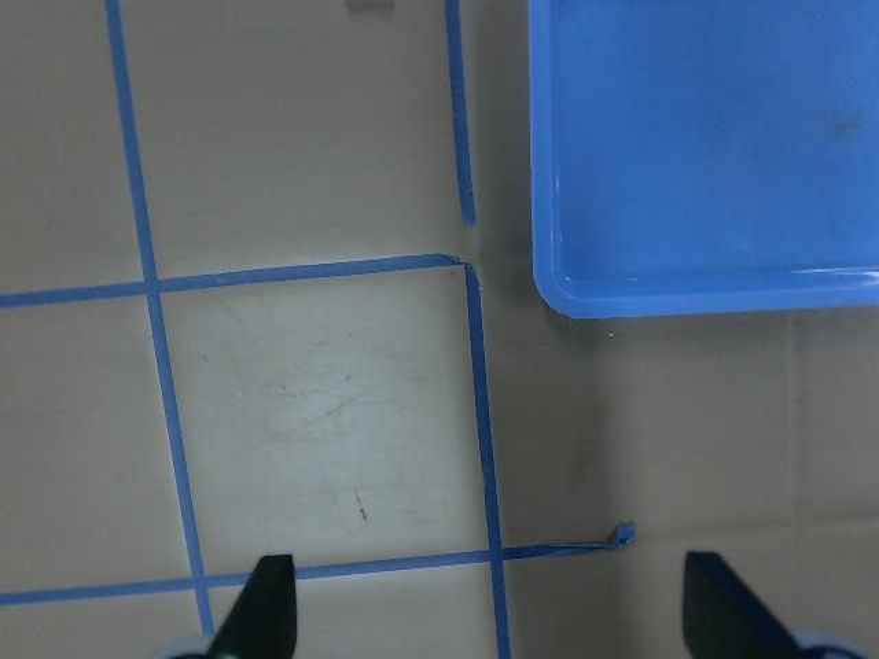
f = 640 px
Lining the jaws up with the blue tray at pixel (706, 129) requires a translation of 6.9 inches to the right and 6.7 inches up.
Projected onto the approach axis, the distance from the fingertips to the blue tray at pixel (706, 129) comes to 12.8 inches.
